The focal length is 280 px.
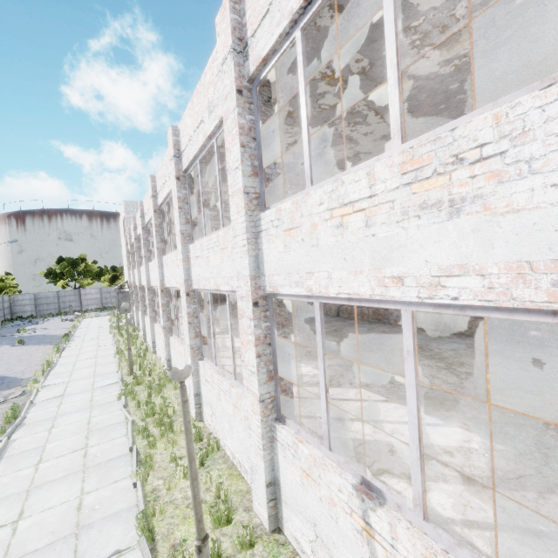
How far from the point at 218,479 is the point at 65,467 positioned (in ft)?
13.1

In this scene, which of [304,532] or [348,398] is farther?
[348,398]

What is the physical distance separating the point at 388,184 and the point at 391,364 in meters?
7.72

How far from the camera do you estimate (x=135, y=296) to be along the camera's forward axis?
938 inches

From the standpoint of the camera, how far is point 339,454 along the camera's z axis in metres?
3.64

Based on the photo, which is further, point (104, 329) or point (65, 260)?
point (65, 260)

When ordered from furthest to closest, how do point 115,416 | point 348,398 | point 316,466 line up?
point 115,416
point 348,398
point 316,466

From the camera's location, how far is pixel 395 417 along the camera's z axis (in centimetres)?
586

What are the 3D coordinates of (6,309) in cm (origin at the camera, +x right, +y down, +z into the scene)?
(-3931, 434, 4025)

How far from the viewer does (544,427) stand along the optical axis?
516 centimetres

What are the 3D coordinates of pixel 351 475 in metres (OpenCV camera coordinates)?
(0.89, 2.39, 3.39)

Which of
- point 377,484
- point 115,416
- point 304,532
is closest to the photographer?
point 377,484

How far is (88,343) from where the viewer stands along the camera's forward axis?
2117 centimetres

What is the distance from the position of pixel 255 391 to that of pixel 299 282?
2.24 m

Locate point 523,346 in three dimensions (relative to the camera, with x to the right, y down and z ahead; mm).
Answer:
(8485, 2344, 9680)

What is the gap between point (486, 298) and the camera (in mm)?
1951

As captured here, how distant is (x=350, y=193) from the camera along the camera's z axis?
2922 mm

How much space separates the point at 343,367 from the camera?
8938mm

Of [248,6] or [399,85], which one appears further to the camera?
[248,6]

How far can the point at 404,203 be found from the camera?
94.8 inches

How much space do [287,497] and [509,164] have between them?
528 centimetres

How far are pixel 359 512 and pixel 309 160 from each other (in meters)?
4.23

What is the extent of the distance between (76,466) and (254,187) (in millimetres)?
7999
